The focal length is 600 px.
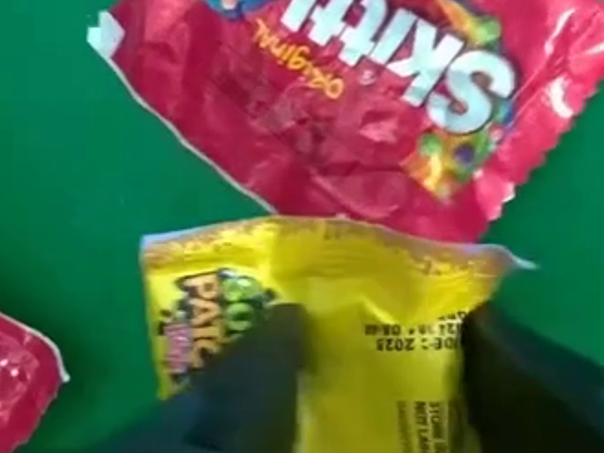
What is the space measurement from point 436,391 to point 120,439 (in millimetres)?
49

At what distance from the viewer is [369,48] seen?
4.03 inches

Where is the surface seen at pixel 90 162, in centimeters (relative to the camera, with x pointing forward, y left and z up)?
(12.0, 4.2, 1.3)

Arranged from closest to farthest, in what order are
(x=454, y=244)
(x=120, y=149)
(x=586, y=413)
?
(x=586, y=413), (x=454, y=244), (x=120, y=149)

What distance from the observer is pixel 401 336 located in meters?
0.092

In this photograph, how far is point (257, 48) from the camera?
0.350ft

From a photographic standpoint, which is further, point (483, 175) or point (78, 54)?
point (78, 54)

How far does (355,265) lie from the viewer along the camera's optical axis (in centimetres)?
9.5

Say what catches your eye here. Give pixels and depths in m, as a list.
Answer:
- yellow packet (358,353): 0.094 m

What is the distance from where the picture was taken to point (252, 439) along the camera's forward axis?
6.3 centimetres

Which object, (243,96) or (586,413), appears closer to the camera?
(586,413)

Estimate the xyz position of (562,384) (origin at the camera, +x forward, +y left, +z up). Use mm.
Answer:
(71, -32, -19)

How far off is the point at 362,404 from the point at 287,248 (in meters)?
0.028

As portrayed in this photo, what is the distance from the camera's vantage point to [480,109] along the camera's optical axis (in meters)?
0.100

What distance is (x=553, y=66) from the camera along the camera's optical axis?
0.098 m

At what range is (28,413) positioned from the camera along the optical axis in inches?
4.47

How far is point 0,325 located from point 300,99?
7.1cm

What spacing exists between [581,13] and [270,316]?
7.3 centimetres
